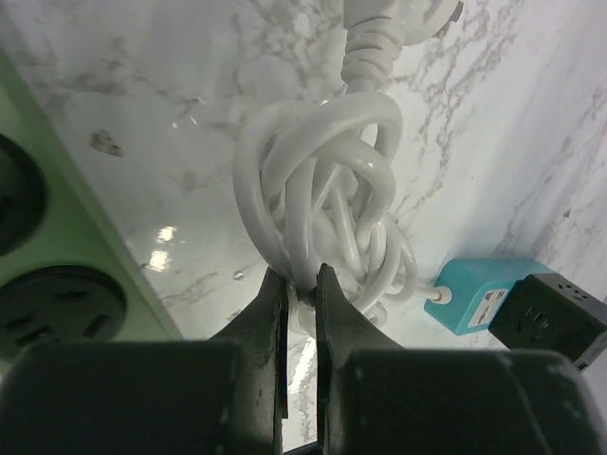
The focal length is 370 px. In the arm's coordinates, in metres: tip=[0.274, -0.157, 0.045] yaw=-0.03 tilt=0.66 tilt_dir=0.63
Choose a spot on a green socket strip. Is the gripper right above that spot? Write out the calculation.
Green socket strip: at (72, 236)
Spot straight below the gripper: (264, 236)
Error right in the image ≈ -0.072 m
Error up in the image ≈ 0.037 m
Image right, in the arm's axes = (cos(yaw), sin(yaw)) = (cos(-0.03), sin(-0.03)) = (1.000, -0.030)
Image up, in the arm's axes = (-sin(yaw), cos(yaw)) = (0.030, 1.000)
Move = error right × image right + error up × image up = -0.072 × (1.000, -0.030) + 0.037 × (0.030, 1.000) = (-0.071, 0.039) m
New position = tip + move = (0.274, -0.157) + (-0.071, 0.039) = (0.203, -0.118) m
Length of the move = √((-0.071)² + 0.039²) = 0.081 m
Lined up (within 0.02 m)? 0.081 ≥ 0.02, so no
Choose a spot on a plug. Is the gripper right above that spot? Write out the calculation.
Plug: at (479, 283)
Spot straight below the gripper: (264, 236)
Error right in the image ≈ 0.148 m
Error up in the image ≈ -0.070 m
Image right, in the arm's axes = (cos(yaw), sin(yaw)) = (cos(-0.03), sin(-0.03)) = (1.000, -0.030)
Image up, in the arm's axes = (-sin(yaw), cos(yaw)) = (0.030, 1.000)
Move = error right × image right + error up × image up = 0.148 × (1.000, -0.030) + (-0.070) × (0.030, 1.000) = (0.146, -0.074) m
New position = tip + move = (0.274, -0.157) + (0.146, -0.074) = (0.420, -0.231) m
Length of the move = √(0.146² + (-0.074)²) = 0.164 m
Lined up (within 0.02 m)? 0.164 ≥ 0.02, so no
